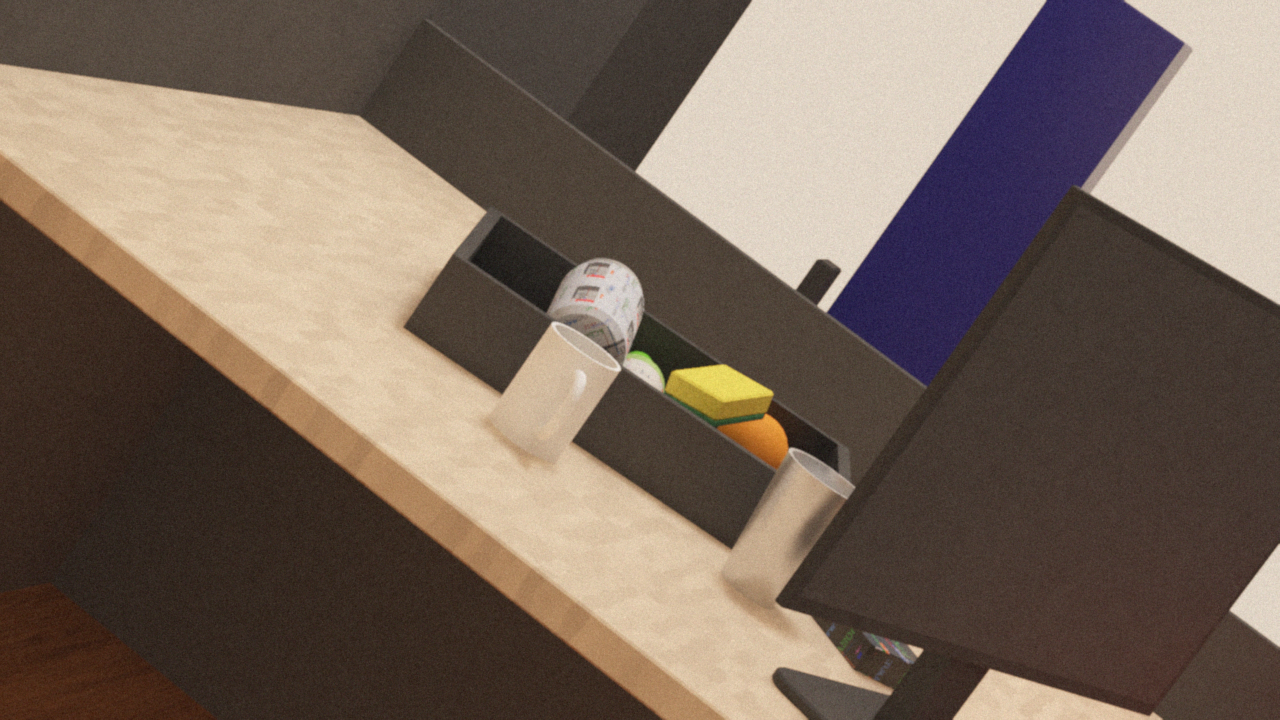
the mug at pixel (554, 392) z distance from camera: 2.35 m
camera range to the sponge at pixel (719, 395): 2.57 m
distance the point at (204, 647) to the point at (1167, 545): 1.31 m
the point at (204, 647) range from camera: 3.25 m
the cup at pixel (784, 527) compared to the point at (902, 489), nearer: The point at (902, 489)
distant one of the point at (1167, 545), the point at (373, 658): The point at (373, 658)
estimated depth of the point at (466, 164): 3.16 m
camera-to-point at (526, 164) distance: 3.14 m
